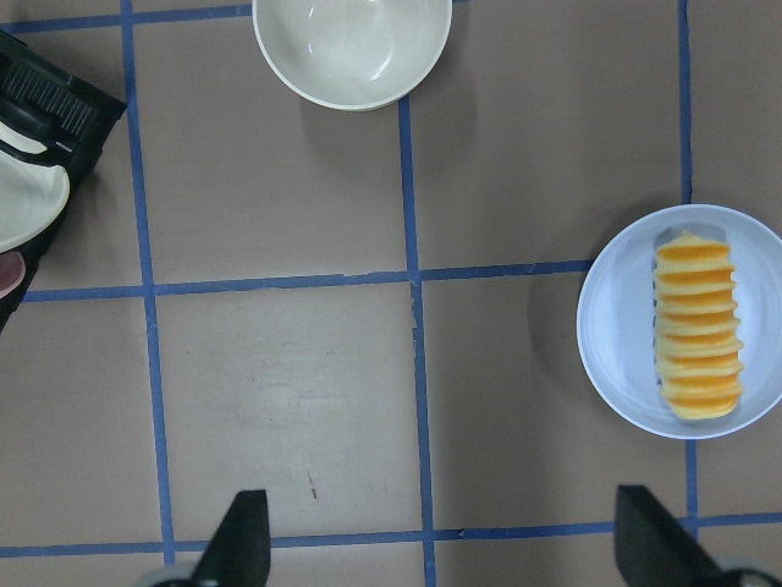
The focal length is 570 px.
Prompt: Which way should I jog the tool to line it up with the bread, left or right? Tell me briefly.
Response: Right, as far as I can tell.

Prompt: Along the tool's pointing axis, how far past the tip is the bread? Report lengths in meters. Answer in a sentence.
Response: I'd say 0.301 meters.

